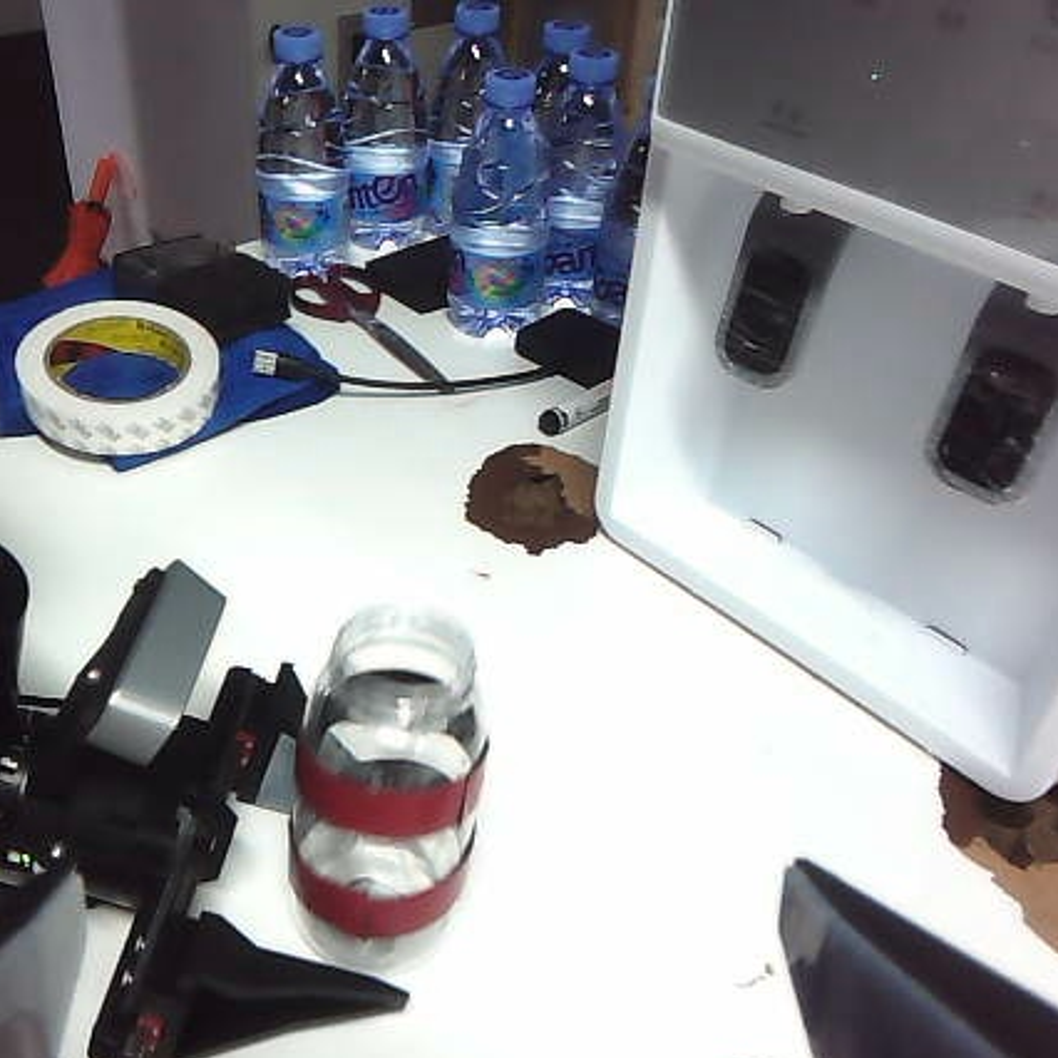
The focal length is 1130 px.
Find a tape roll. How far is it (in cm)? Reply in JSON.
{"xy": [88, 423], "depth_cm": 62.8}
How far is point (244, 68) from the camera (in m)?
1.863
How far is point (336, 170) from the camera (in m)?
0.814
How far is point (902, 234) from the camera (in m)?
0.402
